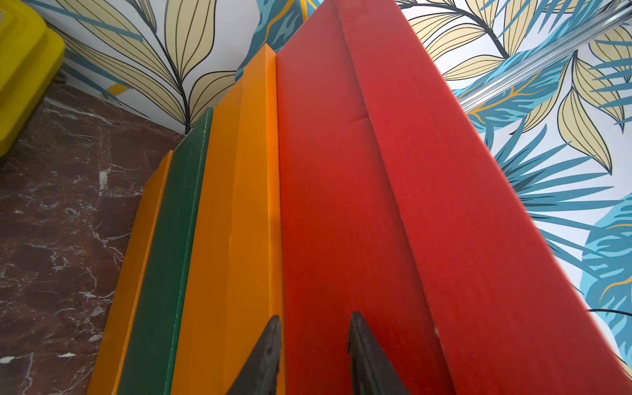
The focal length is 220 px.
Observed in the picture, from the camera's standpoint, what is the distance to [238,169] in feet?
0.632

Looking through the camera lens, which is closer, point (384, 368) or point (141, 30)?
point (384, 368)

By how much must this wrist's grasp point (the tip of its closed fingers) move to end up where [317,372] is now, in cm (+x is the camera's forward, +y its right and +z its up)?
(0.6, 0.1, -2.5)

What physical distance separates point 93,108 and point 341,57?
19.82 inches

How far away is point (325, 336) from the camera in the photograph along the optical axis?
104 mm

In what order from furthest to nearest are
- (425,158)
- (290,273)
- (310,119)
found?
1. (310,119)
2. (290,273)
3. (425,158)

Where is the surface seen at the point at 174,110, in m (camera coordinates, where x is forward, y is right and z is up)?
(0.514, -0.325, 0.187)

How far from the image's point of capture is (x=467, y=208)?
8.1cm

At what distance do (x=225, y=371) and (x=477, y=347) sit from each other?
12.7 centimetres

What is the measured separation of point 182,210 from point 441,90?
26.6 centimetres

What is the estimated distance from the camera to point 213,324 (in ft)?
0.489

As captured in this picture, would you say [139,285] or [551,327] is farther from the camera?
[139,285]

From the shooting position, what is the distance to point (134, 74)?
42.9 cm

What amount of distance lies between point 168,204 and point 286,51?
0.236m

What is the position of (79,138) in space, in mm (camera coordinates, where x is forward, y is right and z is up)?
(378, -404, 93)

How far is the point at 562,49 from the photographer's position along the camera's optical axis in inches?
21.96

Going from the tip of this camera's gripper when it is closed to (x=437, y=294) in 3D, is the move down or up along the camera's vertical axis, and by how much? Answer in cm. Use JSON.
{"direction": "up", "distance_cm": 1.8}

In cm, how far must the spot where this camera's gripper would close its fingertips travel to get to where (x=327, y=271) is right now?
2.5

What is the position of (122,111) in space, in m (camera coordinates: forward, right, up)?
(0.451, -0.393, 0.163)

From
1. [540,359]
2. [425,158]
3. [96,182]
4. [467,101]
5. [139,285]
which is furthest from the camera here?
[467,101]

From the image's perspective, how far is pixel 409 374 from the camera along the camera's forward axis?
79 millimetres

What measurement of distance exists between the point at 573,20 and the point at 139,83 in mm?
989

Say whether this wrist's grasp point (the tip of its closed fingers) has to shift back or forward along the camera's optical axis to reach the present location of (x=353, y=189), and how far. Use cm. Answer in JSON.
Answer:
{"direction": "forward", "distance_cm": 2.4}

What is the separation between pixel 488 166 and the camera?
0.081 m

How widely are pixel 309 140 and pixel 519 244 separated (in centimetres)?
12.2

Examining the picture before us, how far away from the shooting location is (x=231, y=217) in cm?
17.7
